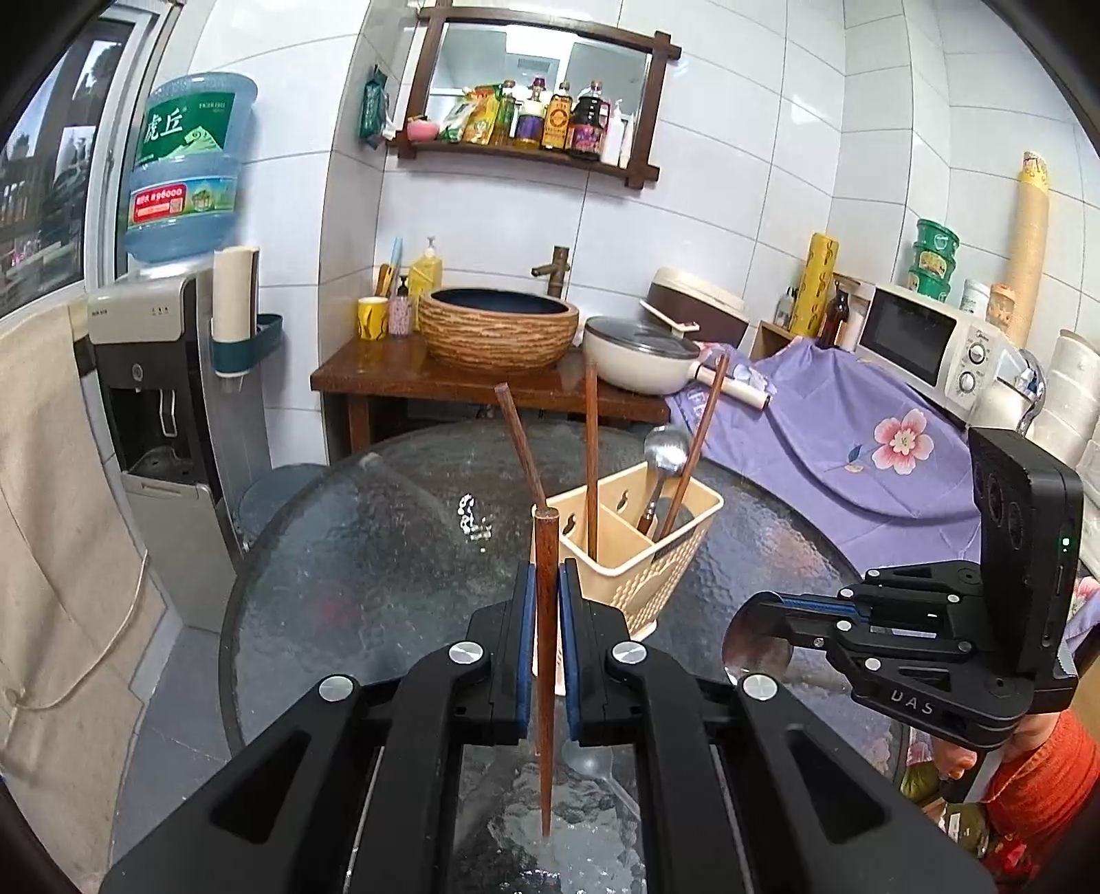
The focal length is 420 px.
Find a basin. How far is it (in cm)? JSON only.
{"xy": [499, 331], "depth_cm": 81.8}
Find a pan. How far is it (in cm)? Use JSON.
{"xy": [643, 355], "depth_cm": 85.6}
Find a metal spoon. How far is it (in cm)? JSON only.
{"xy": [664, 458], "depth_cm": 33.7}
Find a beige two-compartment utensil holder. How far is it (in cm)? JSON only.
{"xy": [643, 561], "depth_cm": 24.5}
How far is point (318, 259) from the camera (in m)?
0.713
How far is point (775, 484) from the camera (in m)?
0.823
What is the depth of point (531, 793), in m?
0.229
